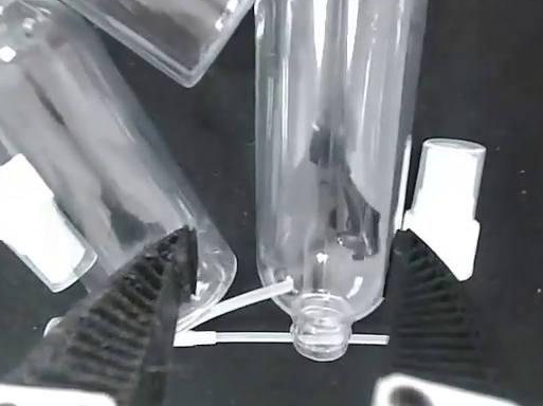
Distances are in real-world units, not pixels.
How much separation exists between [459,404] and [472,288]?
114 millimetres

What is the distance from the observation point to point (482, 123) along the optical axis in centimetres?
15.9

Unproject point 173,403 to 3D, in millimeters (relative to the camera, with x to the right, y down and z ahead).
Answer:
(-39, 80, 192)

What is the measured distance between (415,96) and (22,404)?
133 millimetres

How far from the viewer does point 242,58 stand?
0.147m

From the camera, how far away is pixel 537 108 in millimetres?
159

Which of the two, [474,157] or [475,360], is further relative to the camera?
[474,157]

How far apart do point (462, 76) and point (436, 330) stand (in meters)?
0.091

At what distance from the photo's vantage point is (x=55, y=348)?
0.087 meters

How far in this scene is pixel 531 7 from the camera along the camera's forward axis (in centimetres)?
14.8

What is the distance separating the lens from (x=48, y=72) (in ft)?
0.429

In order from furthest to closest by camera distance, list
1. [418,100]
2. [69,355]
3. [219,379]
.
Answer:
[219,379] > [418,100] > [69,355]

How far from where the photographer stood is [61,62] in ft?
0.432

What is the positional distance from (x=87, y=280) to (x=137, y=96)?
0.214ft

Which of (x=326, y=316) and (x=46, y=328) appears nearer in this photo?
(x=326, y=316)

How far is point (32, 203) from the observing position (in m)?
0.141

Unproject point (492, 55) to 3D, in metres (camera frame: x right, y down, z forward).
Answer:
(0.069, -0.046, 0.152)

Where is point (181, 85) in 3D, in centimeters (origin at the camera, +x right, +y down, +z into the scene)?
(-2.8, -3.7, 14.8)

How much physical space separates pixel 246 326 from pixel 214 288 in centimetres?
2.4

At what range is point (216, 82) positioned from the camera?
149 millimetres

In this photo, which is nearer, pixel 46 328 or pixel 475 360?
pixel 475 360

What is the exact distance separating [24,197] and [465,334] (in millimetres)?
122

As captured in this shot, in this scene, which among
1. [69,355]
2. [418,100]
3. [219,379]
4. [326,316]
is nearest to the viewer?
[69,355]
